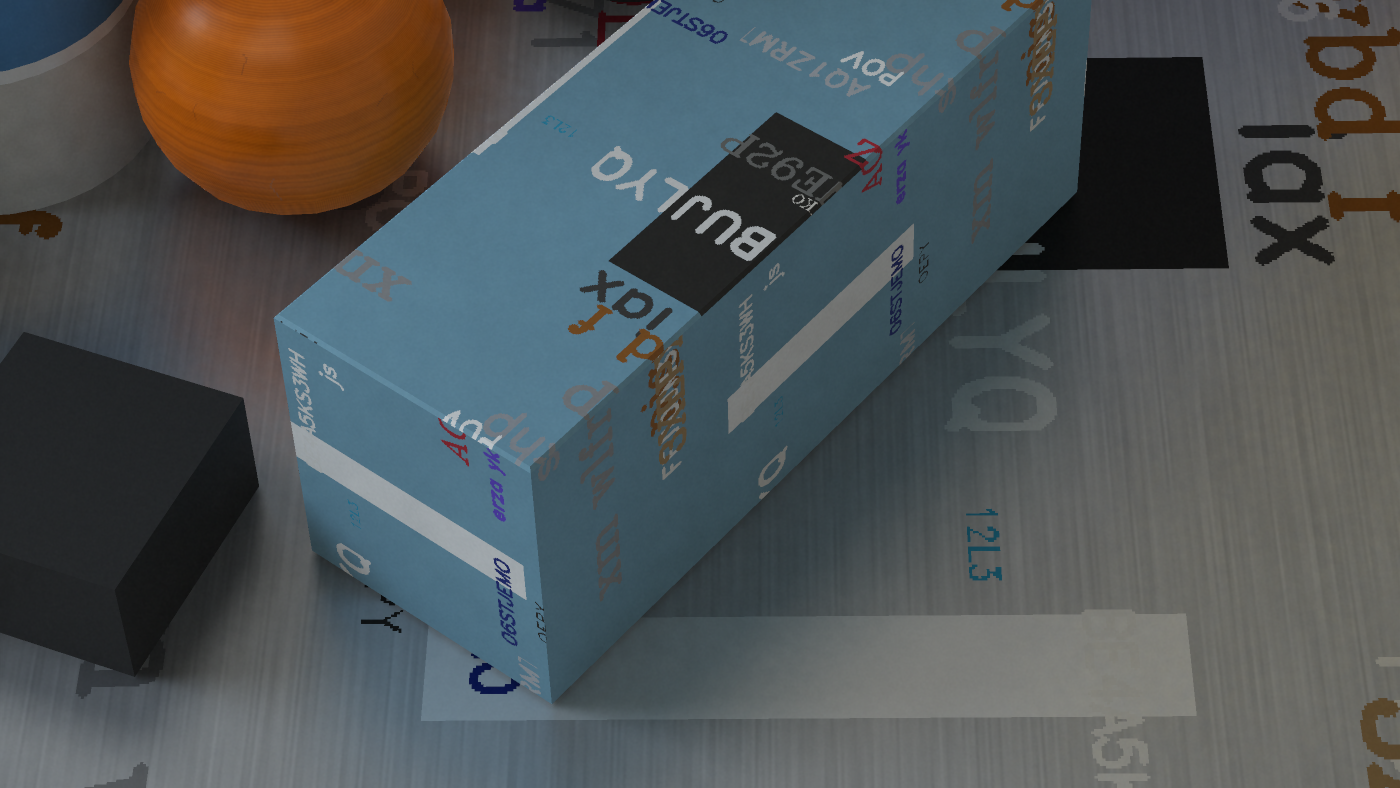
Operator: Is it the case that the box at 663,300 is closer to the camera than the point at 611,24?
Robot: Yes.
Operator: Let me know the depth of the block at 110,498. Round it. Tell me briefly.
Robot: About 73 cm.
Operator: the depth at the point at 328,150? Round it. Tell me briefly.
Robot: It's 78 cm away.
